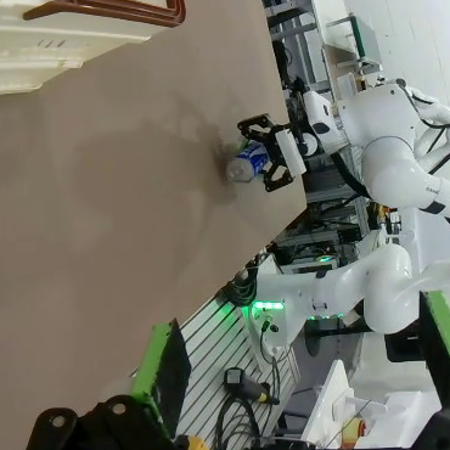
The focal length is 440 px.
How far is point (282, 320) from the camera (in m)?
1.06
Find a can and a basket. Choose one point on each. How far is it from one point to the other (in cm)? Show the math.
Can: at (252, 161), depth ≈ 79.2 cm
Basket: at (84, 12), depth ≈ 24.1 cm
Difference in the image plane ≈ 9.1 cm
Depth difference = 79.2 − 24.1 = 55.1 cm
Total distance = √(difference in the image plane² + depth difference²) = √(9.1² + 55.1²) = 55.8 cm
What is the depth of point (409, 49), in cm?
428.4
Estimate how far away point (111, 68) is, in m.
0.55
